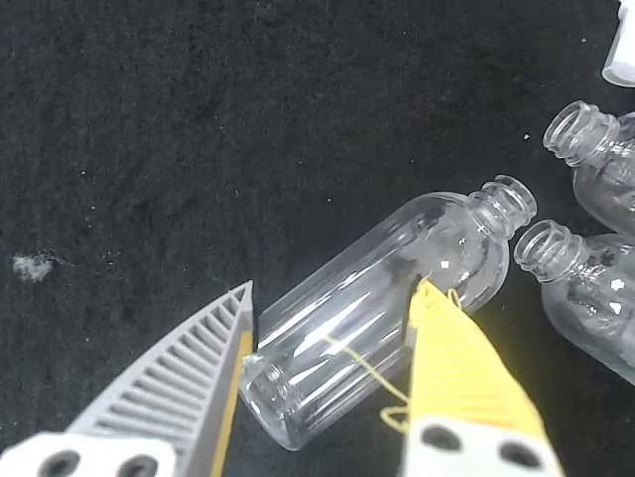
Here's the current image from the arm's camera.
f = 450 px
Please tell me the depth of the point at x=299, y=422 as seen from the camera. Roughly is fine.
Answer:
138mm
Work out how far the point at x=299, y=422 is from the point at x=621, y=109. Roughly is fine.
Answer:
172mm
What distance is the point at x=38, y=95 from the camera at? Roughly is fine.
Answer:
168mm
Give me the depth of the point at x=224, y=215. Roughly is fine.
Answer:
170mm
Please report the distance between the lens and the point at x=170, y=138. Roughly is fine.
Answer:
170mm
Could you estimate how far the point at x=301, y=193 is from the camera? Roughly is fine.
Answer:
172mm
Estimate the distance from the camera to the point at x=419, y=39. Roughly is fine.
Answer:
175mm
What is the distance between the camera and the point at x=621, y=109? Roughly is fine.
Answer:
179mm
